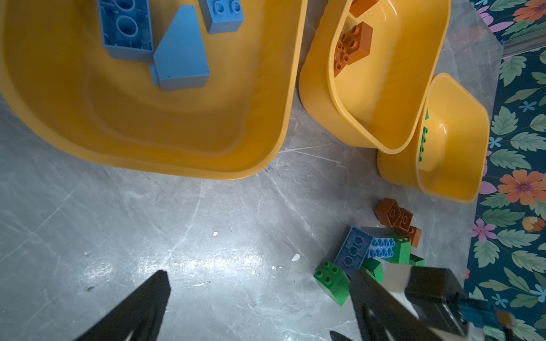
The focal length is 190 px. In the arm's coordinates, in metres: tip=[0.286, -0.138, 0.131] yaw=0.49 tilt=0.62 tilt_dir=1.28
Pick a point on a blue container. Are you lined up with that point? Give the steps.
Blue container: at (266, 133)
Where the gripper would land if lowered straight down: (208, 220)
Offset right in the image ≈ 0.041 m
Offset up in the image ≈ 0.081 m
Image right, in the arm's axes = (cos(yaw), sin(yaw)) = (cos(0.49), sin(0.49)) = (0.882, 0.471)
Image up, in the arm's axes = (-sin(yaw), cos(yaw)) = (-0.471, 0.882)
Move = offset right × image right + offset up × image up = 0.041 × (0.882, 0.471) + 0.081 × (-0.471, 0.882) = (-0.002, 0.091) m
Target = tip + move = (0.286, -0.138) + (-0.002, 0.091) = (0.284, -0.047) m
Distance to move = √((-0.002)² + 0.091²) = 0.091 m
Lined up (within 0.02 m)? 0.091 ≥ 0.02, so no
